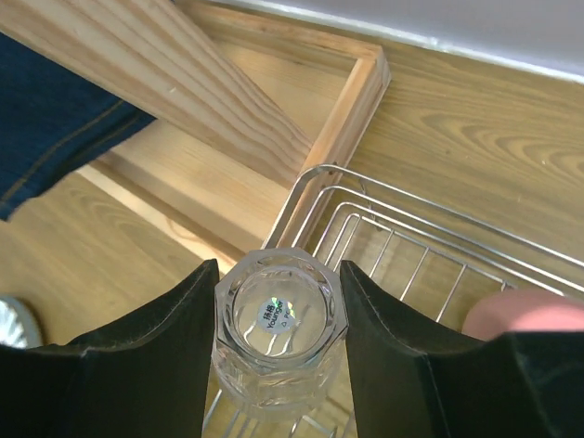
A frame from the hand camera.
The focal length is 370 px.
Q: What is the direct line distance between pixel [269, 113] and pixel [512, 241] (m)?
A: Approximately 0.214 m.
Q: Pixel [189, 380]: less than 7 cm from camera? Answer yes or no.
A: No.
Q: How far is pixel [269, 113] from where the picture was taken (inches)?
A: Approximately 9.7 in.
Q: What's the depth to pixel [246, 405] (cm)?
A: Approximately 13.8 cm.
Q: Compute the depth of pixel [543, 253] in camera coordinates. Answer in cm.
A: Approximately 27.5 cm.
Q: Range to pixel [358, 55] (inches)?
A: Approximately 12.2 in.
